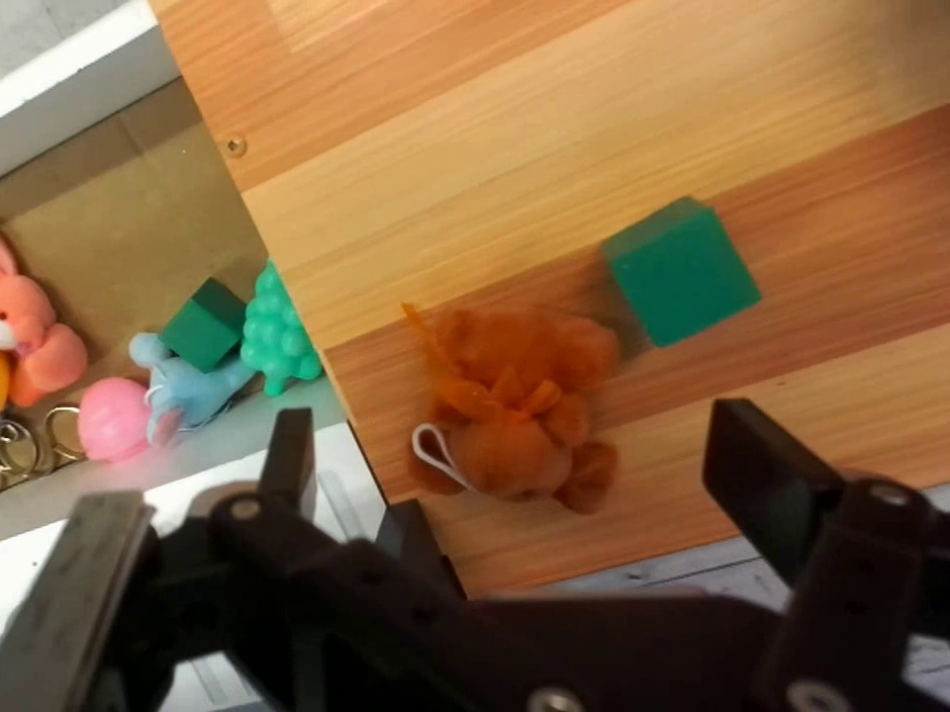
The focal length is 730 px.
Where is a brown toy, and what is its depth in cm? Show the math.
Pixel: (504, 436)
Endpoints: (502, 498), (514, 311)
Span in the image = √((514 − 502)² + (498 − 311)²) = 187 px
Real span ≈ 5.5 cm
Distance = focal length × real span / span in the image = 730 × 5.5 / 187 = 21.5 cm
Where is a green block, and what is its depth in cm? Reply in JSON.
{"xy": [687, 278], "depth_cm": 18.6}
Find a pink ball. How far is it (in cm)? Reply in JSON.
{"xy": [113, 417], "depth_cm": 34.7}
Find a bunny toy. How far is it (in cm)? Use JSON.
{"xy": [25, 322], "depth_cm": 34.4}
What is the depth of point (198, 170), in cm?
33.0
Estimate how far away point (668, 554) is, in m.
0.238
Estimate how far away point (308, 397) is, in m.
0.296
